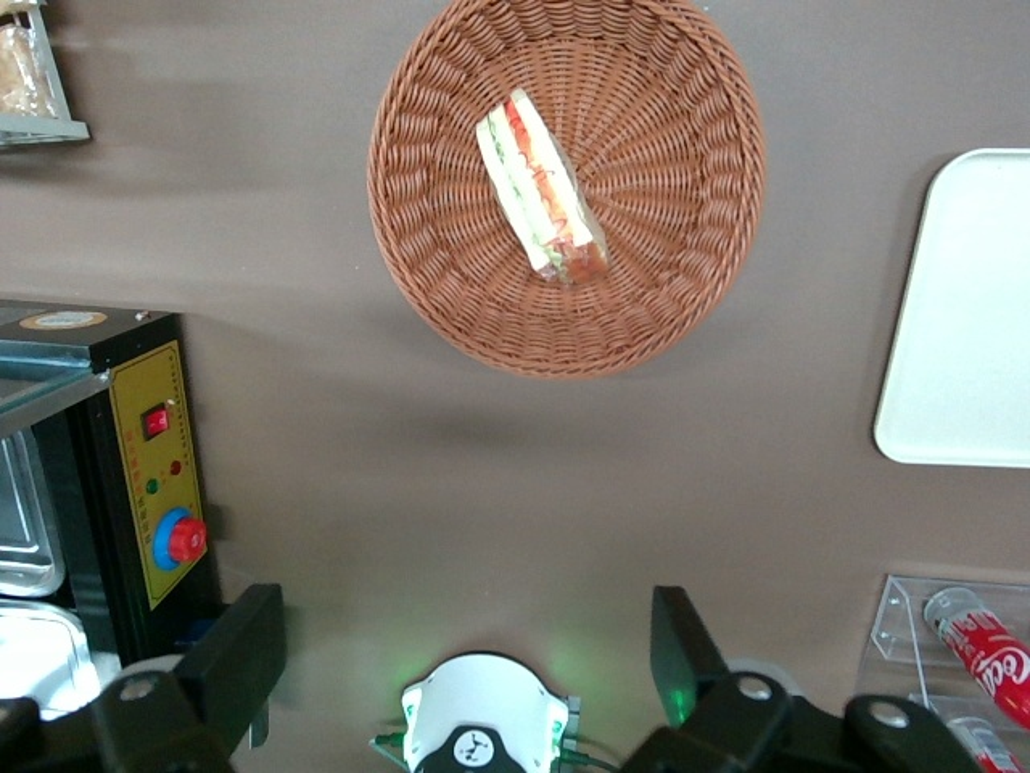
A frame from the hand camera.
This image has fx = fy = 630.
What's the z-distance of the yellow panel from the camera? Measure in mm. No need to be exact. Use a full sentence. The distance from the camera to the yellow panel is 559 mm.
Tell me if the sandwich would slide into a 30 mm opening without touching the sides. no
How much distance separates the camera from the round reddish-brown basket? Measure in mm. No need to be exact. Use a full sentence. The round reddish-brown basket appears at a camera distance of 519 mm.
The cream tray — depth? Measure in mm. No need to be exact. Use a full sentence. The range from the camera to the cream tray is 527 mm.
